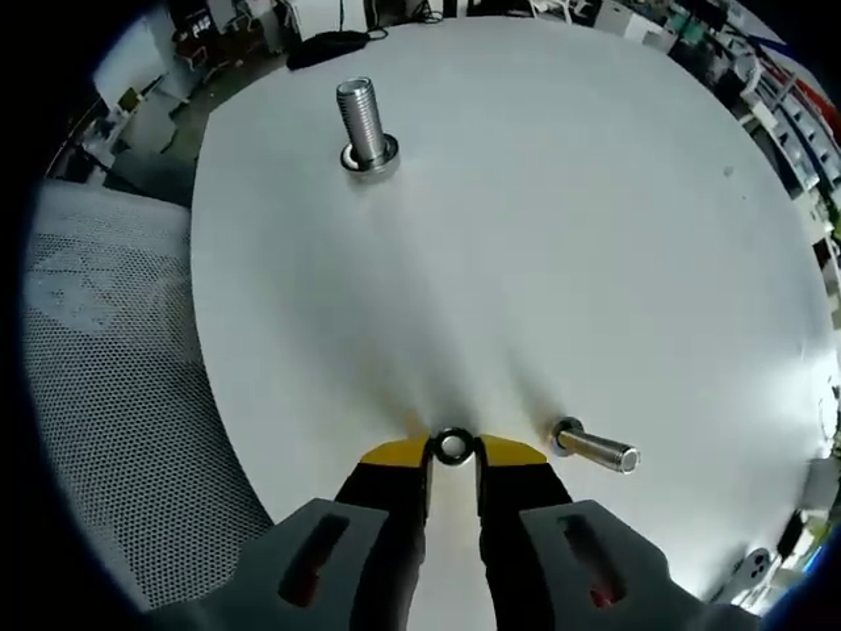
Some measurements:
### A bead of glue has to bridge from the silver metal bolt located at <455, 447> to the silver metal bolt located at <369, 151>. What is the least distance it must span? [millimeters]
145

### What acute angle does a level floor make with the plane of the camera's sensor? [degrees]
14

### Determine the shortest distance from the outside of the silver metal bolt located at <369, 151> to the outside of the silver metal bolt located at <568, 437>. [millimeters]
162

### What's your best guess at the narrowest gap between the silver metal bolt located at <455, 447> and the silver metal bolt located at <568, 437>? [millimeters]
41

